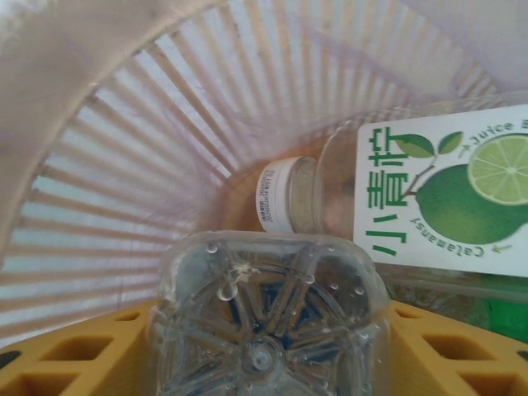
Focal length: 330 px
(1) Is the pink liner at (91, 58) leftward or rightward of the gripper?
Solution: left
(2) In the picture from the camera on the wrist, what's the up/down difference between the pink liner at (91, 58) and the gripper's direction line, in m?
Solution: up: 0.068 m
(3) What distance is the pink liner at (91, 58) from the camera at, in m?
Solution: 0.065 m
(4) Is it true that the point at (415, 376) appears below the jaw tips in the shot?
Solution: yes
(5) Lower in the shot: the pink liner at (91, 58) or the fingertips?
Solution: the fingertips
